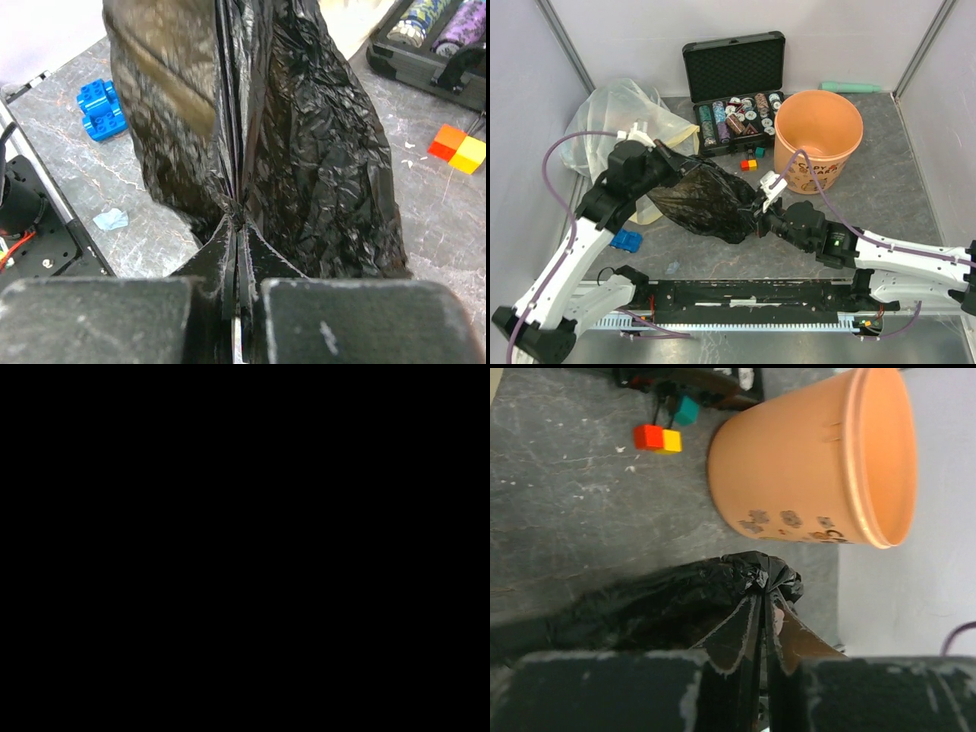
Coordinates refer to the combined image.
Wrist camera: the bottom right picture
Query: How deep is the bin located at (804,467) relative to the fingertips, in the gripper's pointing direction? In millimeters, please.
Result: roughly 230mm
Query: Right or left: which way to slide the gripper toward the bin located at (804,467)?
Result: right
